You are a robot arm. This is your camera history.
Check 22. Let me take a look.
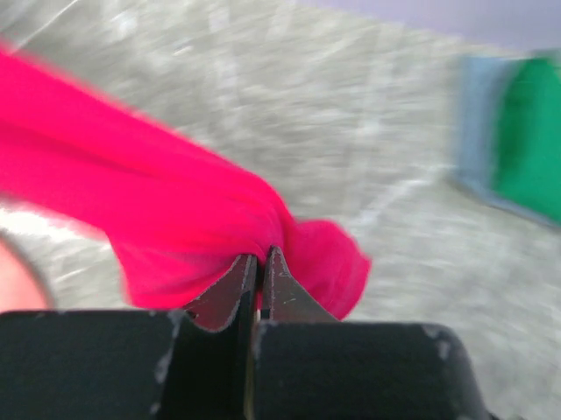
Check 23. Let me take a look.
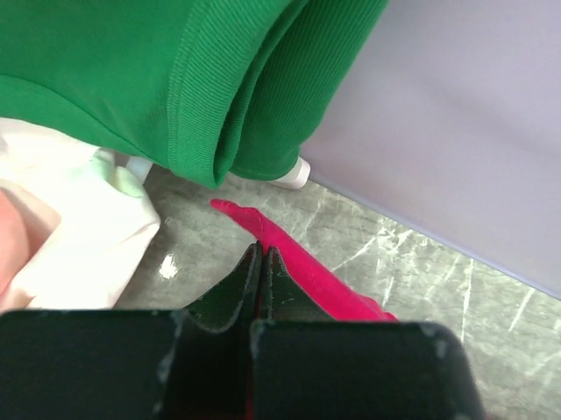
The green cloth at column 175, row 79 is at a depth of 122 mm.
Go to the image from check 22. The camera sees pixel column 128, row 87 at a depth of 360 mm.
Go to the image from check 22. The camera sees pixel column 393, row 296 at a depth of 429 mm.
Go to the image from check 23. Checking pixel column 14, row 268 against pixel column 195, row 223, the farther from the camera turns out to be pixel column 195, row 223.
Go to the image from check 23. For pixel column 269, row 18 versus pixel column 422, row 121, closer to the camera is pixel column 269, row 18.
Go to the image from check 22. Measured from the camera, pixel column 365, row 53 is 447 mm away.
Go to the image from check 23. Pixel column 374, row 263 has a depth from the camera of 358 mm.
